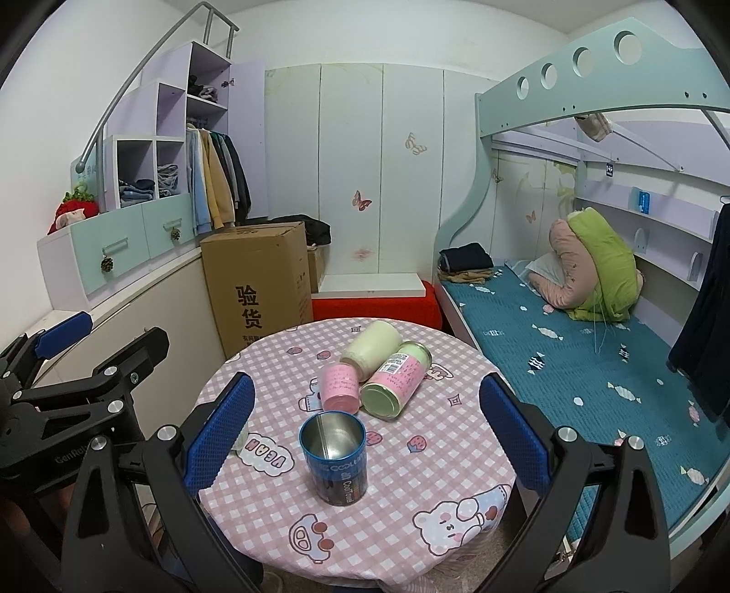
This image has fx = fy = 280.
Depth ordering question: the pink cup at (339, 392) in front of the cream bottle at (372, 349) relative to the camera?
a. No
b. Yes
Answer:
b.
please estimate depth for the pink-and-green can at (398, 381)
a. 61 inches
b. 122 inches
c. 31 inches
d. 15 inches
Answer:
d.
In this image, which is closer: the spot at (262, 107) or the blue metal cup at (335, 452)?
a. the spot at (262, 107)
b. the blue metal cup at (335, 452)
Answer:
b.
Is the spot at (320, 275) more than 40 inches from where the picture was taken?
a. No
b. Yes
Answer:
b.
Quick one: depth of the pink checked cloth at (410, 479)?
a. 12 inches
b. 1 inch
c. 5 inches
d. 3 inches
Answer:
a.
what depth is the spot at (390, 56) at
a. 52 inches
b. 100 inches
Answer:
a.
